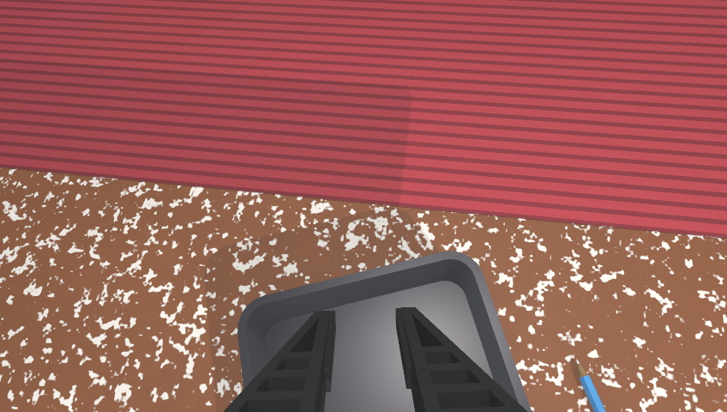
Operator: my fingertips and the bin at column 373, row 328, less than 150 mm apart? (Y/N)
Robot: N
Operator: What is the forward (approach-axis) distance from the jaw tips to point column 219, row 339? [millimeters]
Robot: 315 mm
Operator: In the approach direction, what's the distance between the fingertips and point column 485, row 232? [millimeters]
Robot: 364 mm
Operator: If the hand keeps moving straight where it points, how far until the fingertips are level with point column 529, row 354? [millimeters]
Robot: 284 mm
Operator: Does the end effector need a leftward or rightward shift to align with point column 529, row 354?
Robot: Right
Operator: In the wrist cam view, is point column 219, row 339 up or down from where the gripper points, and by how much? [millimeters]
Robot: 173 mm down
